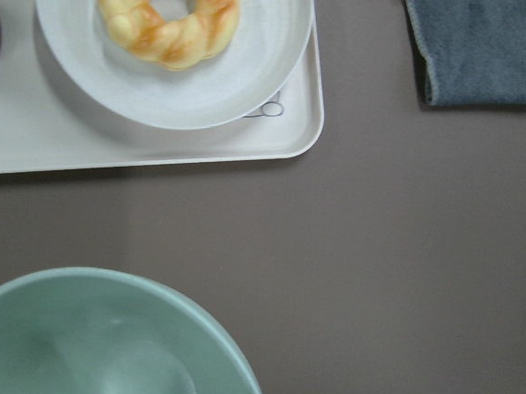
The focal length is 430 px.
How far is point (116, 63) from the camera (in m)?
0.32
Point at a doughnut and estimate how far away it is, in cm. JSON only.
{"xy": [177, 43], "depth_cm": 29.6}
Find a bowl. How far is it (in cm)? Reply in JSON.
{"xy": [211, 94], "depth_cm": 32.3}
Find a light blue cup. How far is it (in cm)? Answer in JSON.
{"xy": [68, 354], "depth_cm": 18.6}
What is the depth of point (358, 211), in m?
0.34
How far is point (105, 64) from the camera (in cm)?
31.6
